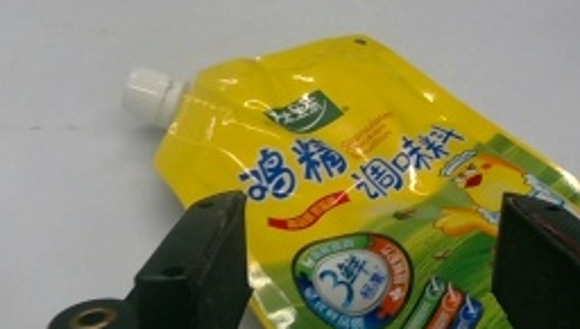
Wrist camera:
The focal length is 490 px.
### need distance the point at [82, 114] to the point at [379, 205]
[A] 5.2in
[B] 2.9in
[A]

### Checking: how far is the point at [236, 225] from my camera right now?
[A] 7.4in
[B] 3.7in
[B]

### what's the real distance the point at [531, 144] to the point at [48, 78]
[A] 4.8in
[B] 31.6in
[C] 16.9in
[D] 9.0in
[D]

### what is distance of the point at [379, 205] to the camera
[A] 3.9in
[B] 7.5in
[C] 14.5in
[B]

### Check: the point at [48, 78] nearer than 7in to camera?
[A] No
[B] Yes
[A]

